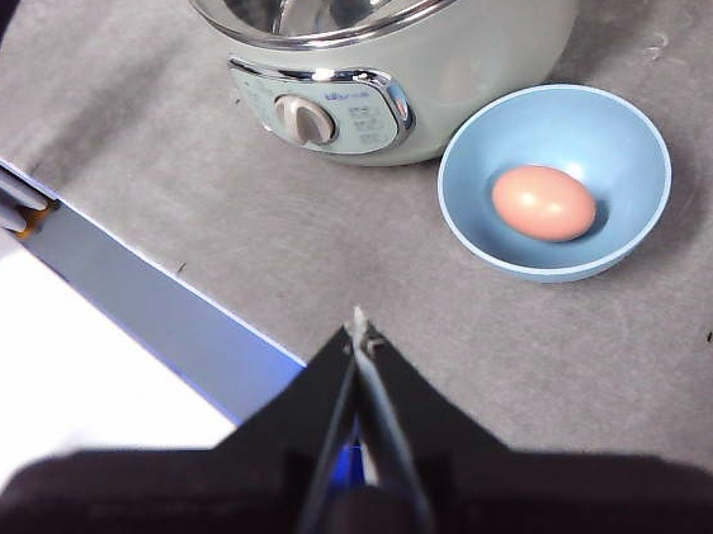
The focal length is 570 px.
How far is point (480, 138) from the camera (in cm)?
35.1
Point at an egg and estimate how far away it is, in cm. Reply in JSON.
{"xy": [539, 201], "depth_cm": 32.9}
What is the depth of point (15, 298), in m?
0.464
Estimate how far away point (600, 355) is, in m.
0.313
